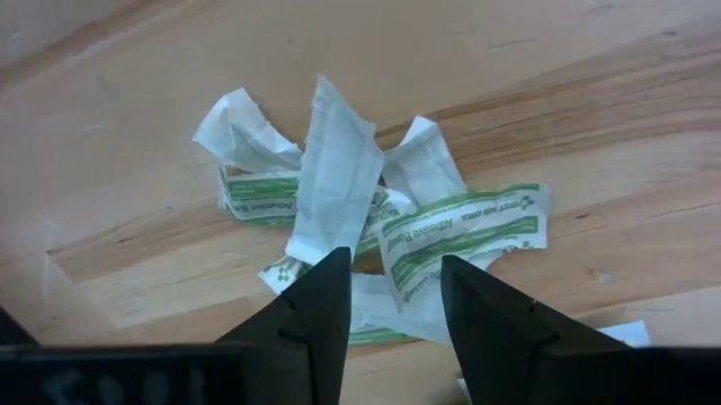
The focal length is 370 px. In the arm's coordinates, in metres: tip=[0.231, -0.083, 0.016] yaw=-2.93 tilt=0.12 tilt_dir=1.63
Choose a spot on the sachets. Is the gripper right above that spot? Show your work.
Sachets: pixel (462, 230)
Going straight down, the gripper lands at: (396, 257)
Gap right in the image ≈ 0.020 m
Gap up in the image ≈ 0.009 m
Image right, in the arm's axes = (cos(yaw), sin(yaw)) = (cos(-2.93), sin(-2.93)) = (-0.978, -0.210)
Image up, in the arm's axes = (-sin(yaw), cos(yaw)) = (0.210, -0.978)
Move = gap right · image right + gap up · image up = 0.020 · (-0.978, -0.210) + 0.009 · (0.210, -0.978) = (-0.018, -0.013) m
Goal = tip + move = (0.231, -0.083) + (-0.018, -0.013) = (0.213, -0.096) m
Distance to move = √((-0.018)² + (-0.013)²) = 0.022 m
Lined up (within 0.02 m)? 0.022 ≥ 0.02, so no
